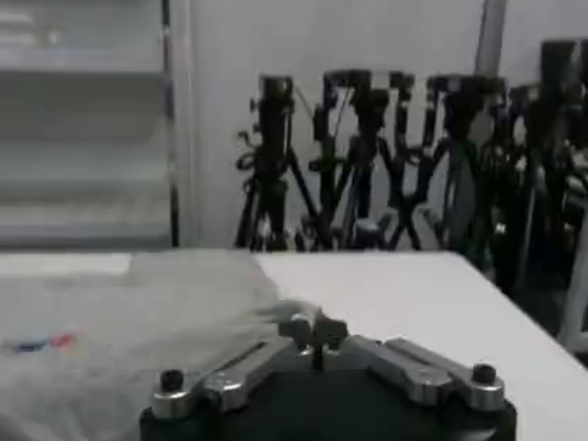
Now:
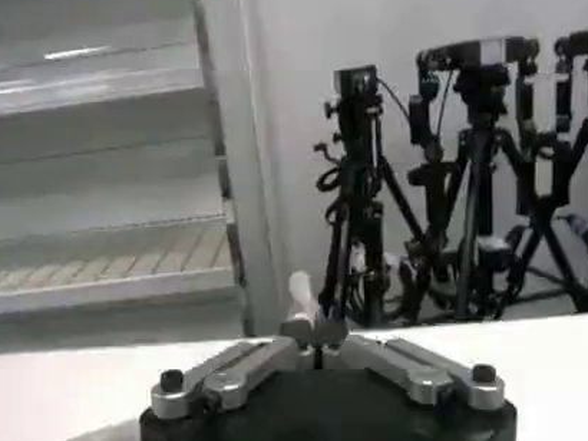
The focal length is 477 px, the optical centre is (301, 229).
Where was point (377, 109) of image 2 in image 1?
[290, 110]
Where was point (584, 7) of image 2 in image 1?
[455, 55]
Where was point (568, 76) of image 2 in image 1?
[434, 106]
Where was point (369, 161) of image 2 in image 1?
[280, 150]
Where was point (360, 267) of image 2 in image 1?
[265, 232]
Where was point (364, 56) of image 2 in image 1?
[285, 69]
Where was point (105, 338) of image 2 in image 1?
hidden
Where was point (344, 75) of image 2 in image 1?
[267, 80]
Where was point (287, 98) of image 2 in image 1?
[216, 90]
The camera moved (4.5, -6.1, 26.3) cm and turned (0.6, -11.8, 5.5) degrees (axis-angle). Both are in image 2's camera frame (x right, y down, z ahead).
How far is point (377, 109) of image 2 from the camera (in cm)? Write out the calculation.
Match in image 1: (290, 110)
Lens distortion: small
Corrected for the turn = (290, 110) rotated by (-0.6, 11.8, -5.5) degrees = (378, 111)
Disparity in y = 111 − 109 = 2 px, too small to triangulate
Depth by eye ≈ 83.0 cm
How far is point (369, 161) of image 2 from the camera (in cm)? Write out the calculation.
Match in image 1: (280, 150)
Lens distortion: small
Corrected for the turn = (280, 150) rotated by (-0.6, 11.8, -5.5) degrees = (371, 152)
Disparity in y = 152 − 161 = -9 px, too small to triangulate
Depth by eye ≈ 83.2 cm
